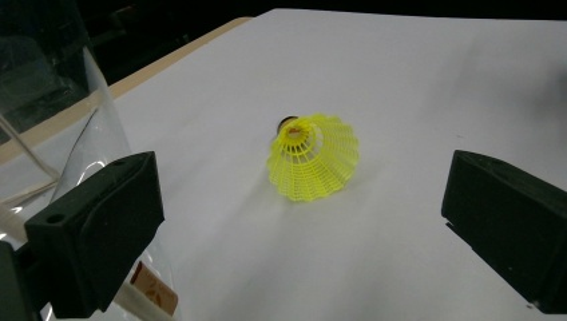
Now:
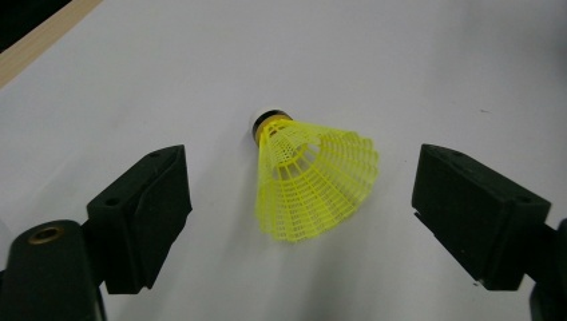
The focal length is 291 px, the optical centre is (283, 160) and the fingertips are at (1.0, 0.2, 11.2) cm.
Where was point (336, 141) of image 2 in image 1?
[332, 135]
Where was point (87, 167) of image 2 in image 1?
[160, 147]
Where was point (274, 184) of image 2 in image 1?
[285, 163]
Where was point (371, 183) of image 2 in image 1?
[354, 166]
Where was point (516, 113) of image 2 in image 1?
[486, 139]
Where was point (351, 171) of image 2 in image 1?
[342, 158]
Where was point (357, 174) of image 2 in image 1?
[345, 159]
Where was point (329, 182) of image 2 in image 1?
[326, 167]
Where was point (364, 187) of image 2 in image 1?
[349, 169]
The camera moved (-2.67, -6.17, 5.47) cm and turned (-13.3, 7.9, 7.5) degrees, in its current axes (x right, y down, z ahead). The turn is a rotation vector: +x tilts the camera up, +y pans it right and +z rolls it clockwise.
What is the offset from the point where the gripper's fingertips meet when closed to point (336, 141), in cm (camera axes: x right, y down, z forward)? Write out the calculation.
In image 1: (332, 135)
Lens distortion: small
Corrected for the turn = (332, 135) rotated by (13.3, -7.9, -7.5) degrees = (284, 61)
Shift in y = 61 - 141 = -80 px
Pixels from centre = 61 - 160 = -99 px
Depth = (focal length * move down - pixels from centre * move ahead) / shift = (291 * (-6.17) - (-99) * 5.47) / (-80) = (-1795.47 - (-541.53)) / (-80) = -1253.94 / (-80) = 15.7 cm
Right of the camera = (x - centre x) * depth / focal length = (336 - 283) * 15.7 / 291 = 2.9 cm
Down from the camera = (y - centre y) * depth / focal length = (141 - 160) * 15.7 / 291 = -1.0 cm
Offset = (right, down, depth) - fingertips = (2.9, -1.0, 15.7) - (1.0, 0.2, 11.2) = (1.9, -1.2, 4.5) cm
If I closed now, would that point be between the fingertips? no
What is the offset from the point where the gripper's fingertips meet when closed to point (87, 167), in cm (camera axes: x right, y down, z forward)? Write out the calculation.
In image 1: (160, 147)
Lens distortion: small
Corrected for the turn = (160, 147) rotated by (13.3, -7.9, -7.5) degrees = (99, 95)
Shift in y = 95 - 167 = -72 px
Pixels from centre = 95 - 160 = -65 px
Depth = (focal length * move down - pixels from centre * move ahead) / shift = (291 * (-6.17) - (-65) * 5.47) / (-72) = (-1795.47 - (-355.55)) / (-72) = -1439.92 / (-72) = 20.0 cm
Right of the camera = (x - centre x) * depth / focal length = (87 - 283) * 20.0 / 291 = -13.5 cm
Down from the camera = (y - centre y) * depth / focal length = (167 - 160) * 20.0 / 291 = 0.5 cm
Offset = (right, down, depth) - fingertips = (-13.5, 0.5, 20.0) - (1.0, 0.2, 11.2) = (-14.5, 0.3, 8.8) cm
If I closed now, would that point be between the fingertips? no
